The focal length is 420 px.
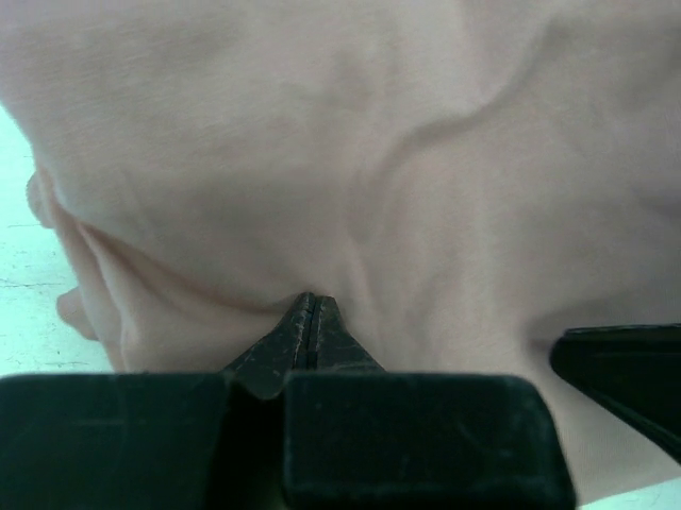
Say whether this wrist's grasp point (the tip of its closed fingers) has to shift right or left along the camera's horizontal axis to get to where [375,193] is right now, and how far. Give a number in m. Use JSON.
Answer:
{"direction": "right", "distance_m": 0.020}

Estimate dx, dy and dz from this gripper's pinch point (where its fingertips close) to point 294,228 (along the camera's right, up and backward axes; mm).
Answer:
(-7, 27, 10)

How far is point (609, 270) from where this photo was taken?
142 millimetres

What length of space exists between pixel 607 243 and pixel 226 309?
13.2 centimetres

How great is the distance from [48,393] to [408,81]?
0.432ft

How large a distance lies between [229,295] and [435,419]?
0.377ft

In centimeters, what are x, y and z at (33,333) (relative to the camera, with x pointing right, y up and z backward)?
(-11.5, -2.8, -15.8)

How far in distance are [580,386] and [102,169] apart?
152mm

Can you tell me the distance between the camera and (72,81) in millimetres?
126

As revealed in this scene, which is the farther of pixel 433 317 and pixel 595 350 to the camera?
pixel 433 317

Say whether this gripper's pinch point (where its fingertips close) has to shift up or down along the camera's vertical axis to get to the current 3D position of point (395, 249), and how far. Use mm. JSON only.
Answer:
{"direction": "up", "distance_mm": 20}

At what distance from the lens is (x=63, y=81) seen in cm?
12.6

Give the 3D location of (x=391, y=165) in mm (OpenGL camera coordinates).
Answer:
(20, 31, -140)

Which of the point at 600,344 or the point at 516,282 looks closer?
the point at 600,344

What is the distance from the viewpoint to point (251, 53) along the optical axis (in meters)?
0.130

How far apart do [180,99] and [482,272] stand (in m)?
0.114

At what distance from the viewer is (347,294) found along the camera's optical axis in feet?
0.482

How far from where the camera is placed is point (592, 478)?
0.472ft

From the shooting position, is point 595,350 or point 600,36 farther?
point 600,36

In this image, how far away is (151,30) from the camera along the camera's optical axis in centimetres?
12.6

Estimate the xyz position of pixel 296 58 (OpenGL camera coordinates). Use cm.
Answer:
(-1.1, 6.3, -13.1)

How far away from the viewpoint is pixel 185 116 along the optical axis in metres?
0.130

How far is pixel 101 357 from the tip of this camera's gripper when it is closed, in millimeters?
88

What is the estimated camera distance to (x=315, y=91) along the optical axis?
133 mm

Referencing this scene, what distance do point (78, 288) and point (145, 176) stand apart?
0.194ft
